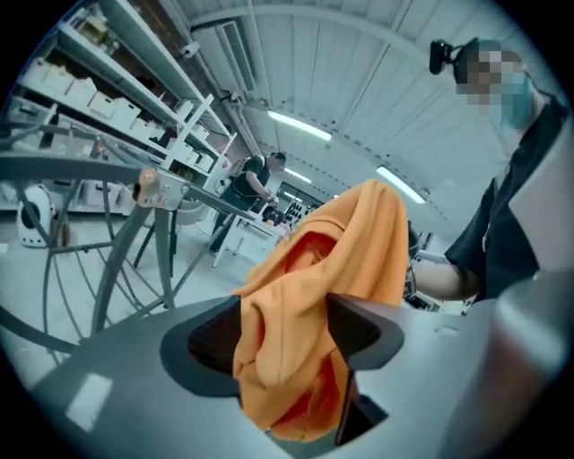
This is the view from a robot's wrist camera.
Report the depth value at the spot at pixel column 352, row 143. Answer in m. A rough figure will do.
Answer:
2.2
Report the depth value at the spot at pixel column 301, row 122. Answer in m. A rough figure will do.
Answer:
1.9
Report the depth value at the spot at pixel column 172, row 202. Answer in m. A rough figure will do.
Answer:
0.2
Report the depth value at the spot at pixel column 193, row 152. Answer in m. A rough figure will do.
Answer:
1.7
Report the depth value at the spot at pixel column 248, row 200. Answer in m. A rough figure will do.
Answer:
1.8
